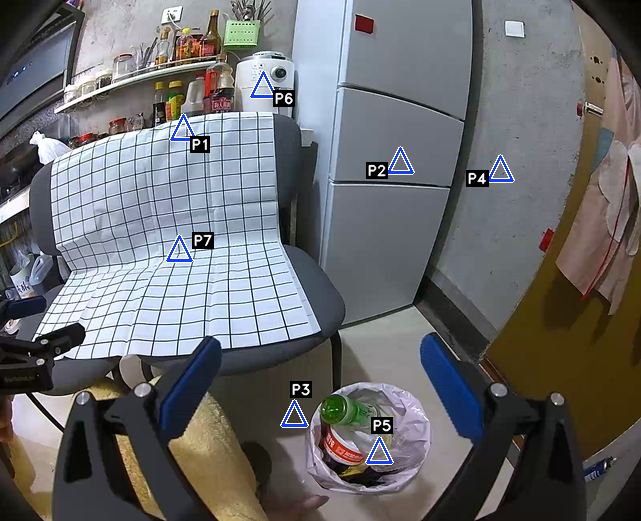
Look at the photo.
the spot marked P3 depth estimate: 70 cm
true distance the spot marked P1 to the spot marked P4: 101 cm
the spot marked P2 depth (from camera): 66 cm
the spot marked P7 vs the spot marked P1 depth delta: 11 cm
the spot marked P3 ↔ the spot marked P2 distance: 85 cm
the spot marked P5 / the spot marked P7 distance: 71 cm
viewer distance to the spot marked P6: 66 cm
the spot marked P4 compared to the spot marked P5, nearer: The spot marked P5
